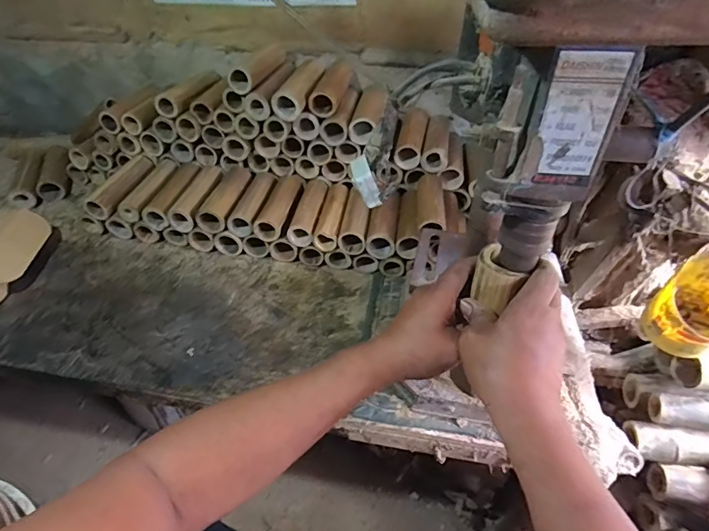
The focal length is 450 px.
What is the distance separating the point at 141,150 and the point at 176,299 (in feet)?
1.33

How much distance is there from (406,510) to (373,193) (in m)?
0.85

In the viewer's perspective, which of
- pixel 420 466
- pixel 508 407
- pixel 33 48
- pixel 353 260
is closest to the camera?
pixel 508 407

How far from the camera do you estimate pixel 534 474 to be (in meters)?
0.32

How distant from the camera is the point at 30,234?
85.7 cm

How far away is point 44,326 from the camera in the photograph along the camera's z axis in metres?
0.77

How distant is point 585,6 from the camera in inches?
8.77

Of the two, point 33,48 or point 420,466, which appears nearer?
point 420,466

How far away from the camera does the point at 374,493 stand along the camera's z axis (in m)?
1.08

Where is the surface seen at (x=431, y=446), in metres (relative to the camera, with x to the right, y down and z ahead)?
(0.108, 0.258, 0.637)

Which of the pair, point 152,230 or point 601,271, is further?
point 152,230

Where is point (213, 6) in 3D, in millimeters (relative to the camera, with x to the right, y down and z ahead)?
(-315, -574, 974)

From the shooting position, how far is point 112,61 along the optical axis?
108.4cm

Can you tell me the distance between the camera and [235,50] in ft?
3.45

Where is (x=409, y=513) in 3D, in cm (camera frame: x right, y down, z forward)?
(12.6, 57.7, 103.9)

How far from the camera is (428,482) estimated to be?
0.97 m

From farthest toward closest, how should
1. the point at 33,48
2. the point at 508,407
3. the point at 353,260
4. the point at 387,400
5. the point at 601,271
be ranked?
the point at 33,48
the point at 353,260
the point at 601,271
the point at 387,400
the point at 508,407

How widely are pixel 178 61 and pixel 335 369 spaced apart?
970mm

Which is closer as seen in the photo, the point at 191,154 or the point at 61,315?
the point at 61,315

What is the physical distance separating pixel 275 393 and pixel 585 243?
29.87 inches

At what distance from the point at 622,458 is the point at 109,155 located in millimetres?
1148

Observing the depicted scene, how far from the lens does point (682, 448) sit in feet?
2.26

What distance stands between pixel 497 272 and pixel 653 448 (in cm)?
52.0
